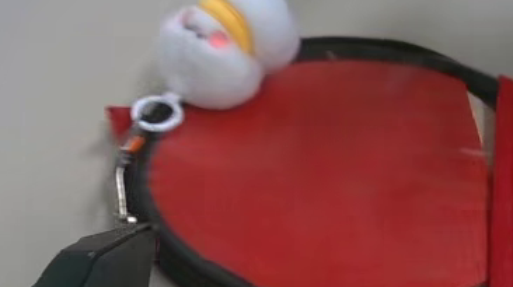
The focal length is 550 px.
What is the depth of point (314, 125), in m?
0.253
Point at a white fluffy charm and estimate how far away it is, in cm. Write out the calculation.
Position in the image: (220, 45)
Edge pixels: (171, 17), (246, 100)
Apparent size = sqrt((246 - 171)^2 + (100 - 17)^2) = 112 px
True size: about 5.2 cm
Depth = focal length * true size / apparent size = 550 * 5.2 / 112 = 25.5 cm
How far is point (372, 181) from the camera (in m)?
0.225
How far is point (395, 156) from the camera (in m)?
0.236
